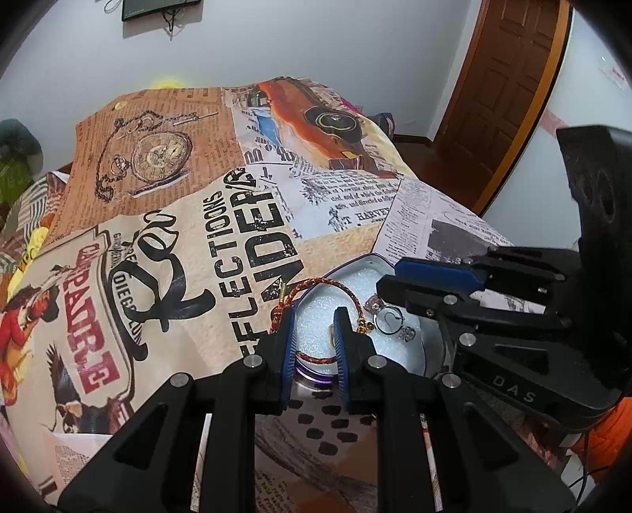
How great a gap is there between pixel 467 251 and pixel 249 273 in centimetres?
22.9

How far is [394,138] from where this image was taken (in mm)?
1791

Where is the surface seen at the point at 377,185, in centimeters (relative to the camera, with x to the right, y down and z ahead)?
(7.6, -8.7, 28.9)

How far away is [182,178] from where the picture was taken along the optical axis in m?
0.356

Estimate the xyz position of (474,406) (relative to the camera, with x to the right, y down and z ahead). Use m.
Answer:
(0.049, 0.047, 0.051)

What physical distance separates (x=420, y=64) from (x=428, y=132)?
28.77 inches

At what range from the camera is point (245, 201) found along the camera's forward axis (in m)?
0.221

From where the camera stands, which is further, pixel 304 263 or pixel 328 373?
pixel 304 263

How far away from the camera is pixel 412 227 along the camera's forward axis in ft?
0.839

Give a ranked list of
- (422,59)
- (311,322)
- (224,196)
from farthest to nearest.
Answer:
(422,59) > (224,196) > (311,322)

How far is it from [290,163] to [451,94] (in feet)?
6.486

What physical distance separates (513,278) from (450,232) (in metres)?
0.160

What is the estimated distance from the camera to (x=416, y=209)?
279 mm

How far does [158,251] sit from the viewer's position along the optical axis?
207 millimetres

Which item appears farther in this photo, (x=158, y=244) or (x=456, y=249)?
(x=456, y=249)

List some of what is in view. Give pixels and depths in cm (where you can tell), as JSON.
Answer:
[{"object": "small ring", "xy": [389, 316]}, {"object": "red-gold braided bracelet", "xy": [316, 281]}, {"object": "newspaper-print cloth", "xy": [221, 220], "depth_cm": 20.4}, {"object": "wooden door", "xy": [509, 90]}, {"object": "purple-rimmed tin box", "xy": [358, 264], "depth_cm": 17.3}]

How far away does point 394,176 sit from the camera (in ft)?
1.065

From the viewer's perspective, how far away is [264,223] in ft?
0.698
